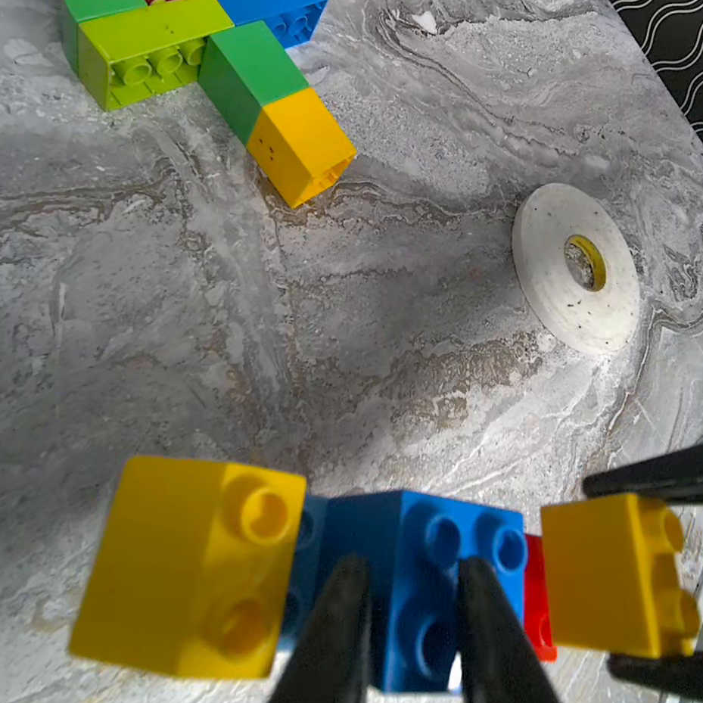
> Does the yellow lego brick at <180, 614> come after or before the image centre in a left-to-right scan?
before
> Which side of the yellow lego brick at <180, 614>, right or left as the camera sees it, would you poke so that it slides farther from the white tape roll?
right
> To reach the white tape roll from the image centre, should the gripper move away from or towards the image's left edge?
away from
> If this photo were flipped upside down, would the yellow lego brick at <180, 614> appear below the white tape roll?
no
